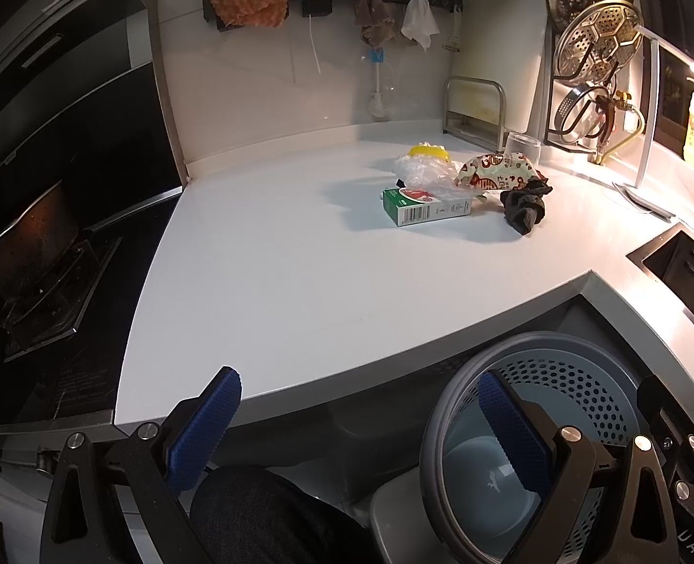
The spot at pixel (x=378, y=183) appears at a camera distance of 44 centimetres.
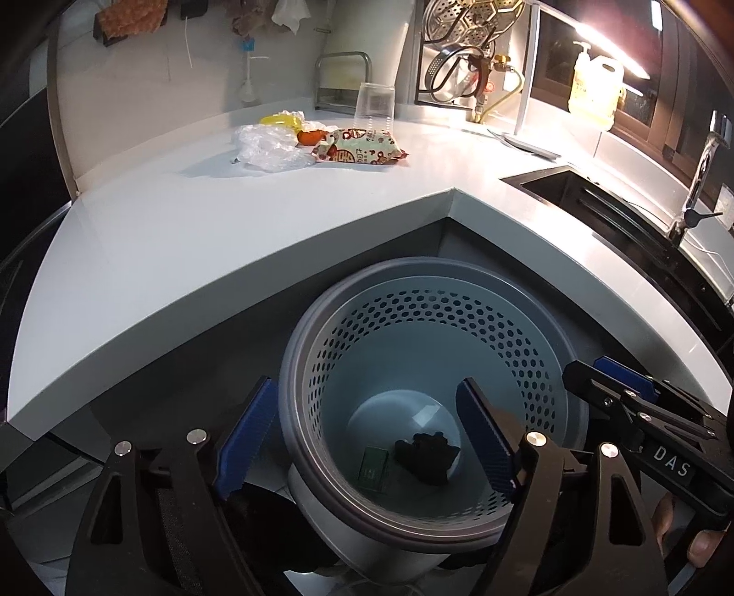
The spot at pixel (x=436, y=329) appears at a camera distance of 35 centimetres.
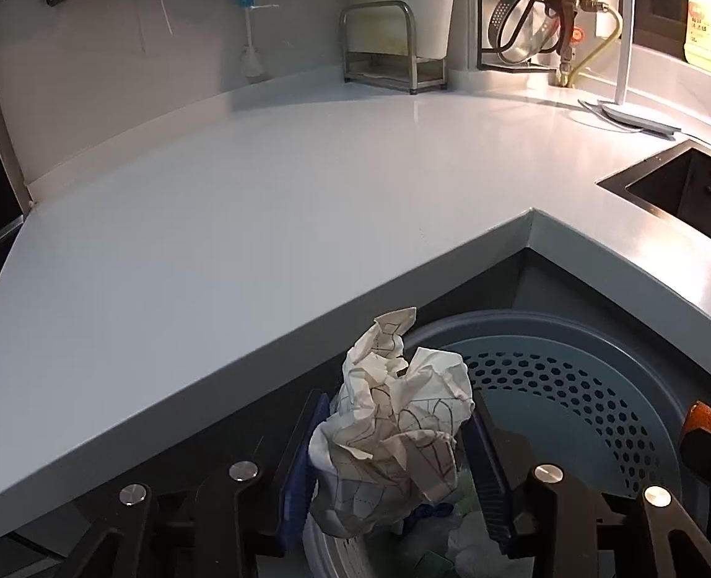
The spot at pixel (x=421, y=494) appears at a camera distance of 9 centimetres.
